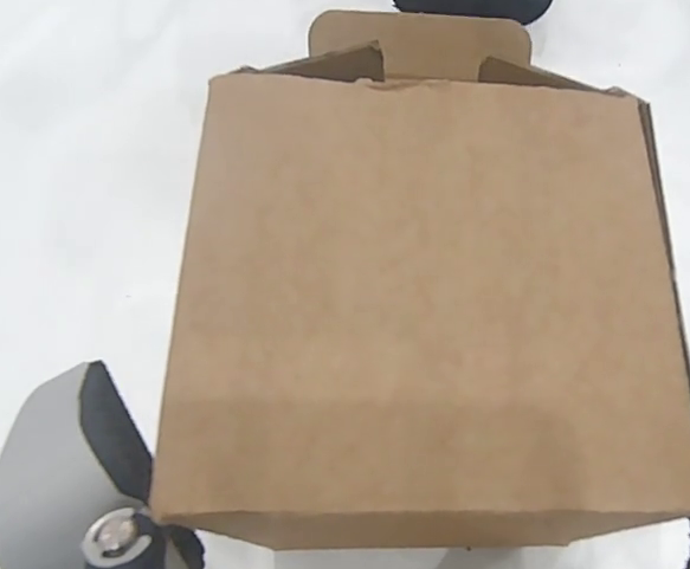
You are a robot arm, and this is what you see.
Question: How far away does the carton at pixel [426, 304] sit from the point where this was shot? Give it in cm. No need to be exact. Answer in JSON.
Answer: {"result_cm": 9}

Question: What's the distance to the point at [266, 179] from the camera position? Give it in cm. No need to be exact. Answer in JSON.
Answer: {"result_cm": 10}

Question: Can you estimate how far the carton at pixel [426, 304] is from the point at [8, 380]? Give it in cm. No need to be exact. Answer in JSON.
Answer: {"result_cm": 15}

Question: Quick one: the point at [63, 480] nearer the lens than the point at [8, 380]? Answer in JSON.
Answer: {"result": true}

Question: Let me know the depth of the point at [284, 230]. Give it in cm. No need to be exact. Answer in JSON.
Answer: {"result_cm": 10}

Question: Find the real distance, not the image one, between the point at [232, 452] and the point at [63, 480]. Give it in cm. No need to be exact. Answer in JSON.
Answer: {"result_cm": 3}

Question: distance camera the point at [182, 496]
Give it in cm. No need to be exact. Answer in JSON.
Answer: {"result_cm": 8}

